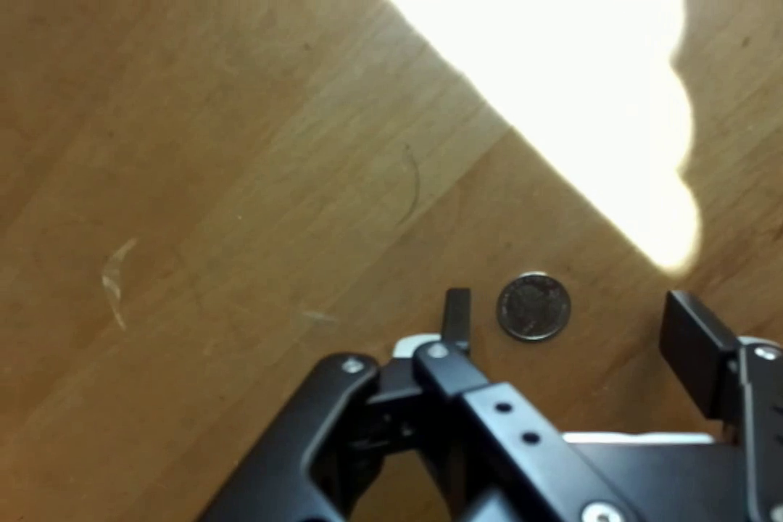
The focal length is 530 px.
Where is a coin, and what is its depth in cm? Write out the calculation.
Pixel: (533, 308)
Endpoints: (497, 307), (570, 307)
Size in the image = 570 - 497 = 73 px
Real size ≈ 2.4 cm
Depth = focal length · real size / size in the image = 530 · 2.4 / 73 = 17.4 cm
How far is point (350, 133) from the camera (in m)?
0.158
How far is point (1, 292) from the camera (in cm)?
17.6
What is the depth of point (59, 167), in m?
0.162
